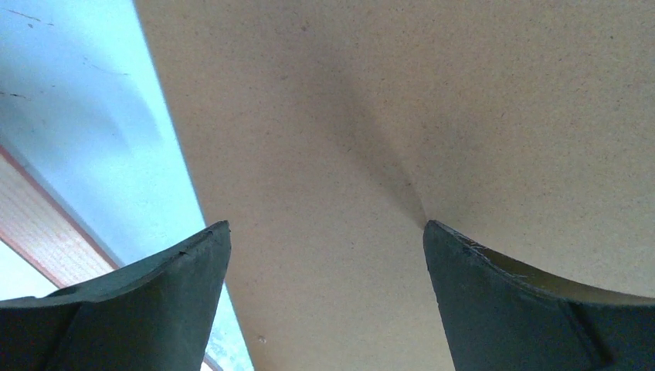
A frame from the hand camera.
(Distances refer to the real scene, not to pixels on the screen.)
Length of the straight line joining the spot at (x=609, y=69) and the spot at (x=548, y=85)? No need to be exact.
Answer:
2 centimetres.
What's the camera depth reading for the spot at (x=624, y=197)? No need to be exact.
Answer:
15 centimetres.
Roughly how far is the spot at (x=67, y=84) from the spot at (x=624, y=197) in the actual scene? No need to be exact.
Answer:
24 centimetres.
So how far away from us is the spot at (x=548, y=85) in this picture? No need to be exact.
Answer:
13 centimetres.
